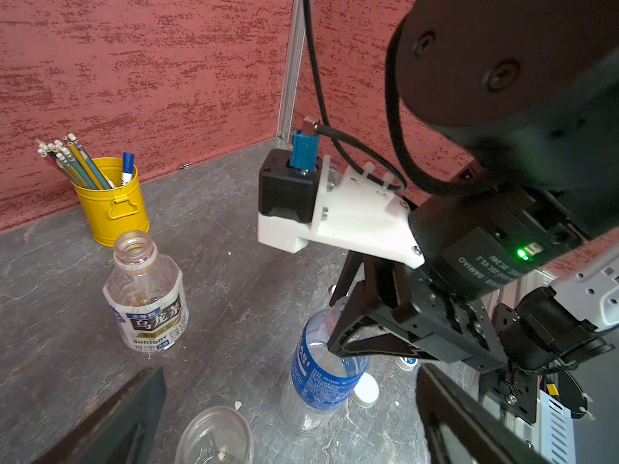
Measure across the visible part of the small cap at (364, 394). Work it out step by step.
True size ≈ 3.9 cm
Edge pixels: (359, 404), (374, 379)
Apparent size = √((374 − 359)² + (404 − 379)²) = 29 px
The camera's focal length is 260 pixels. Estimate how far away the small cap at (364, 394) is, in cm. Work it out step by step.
Distance = focal length × true size ÷ apparent size = 260 × 3.9 ÷ 29 = 35.0 cm
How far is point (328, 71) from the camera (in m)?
0.768
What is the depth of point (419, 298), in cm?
13.0
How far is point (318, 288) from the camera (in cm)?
47.5
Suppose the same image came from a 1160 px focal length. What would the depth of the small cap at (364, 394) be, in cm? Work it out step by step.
Distance = focal length × true size ÷ apparent size = 1160 × 3.9 ÷ 29 = 156.0 cm
